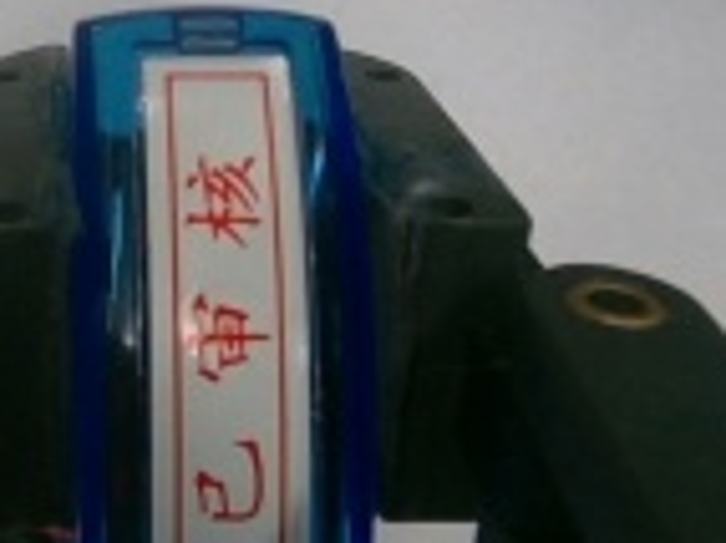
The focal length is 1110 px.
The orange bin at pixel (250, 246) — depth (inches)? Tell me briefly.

I don't see any orange bin in this image.

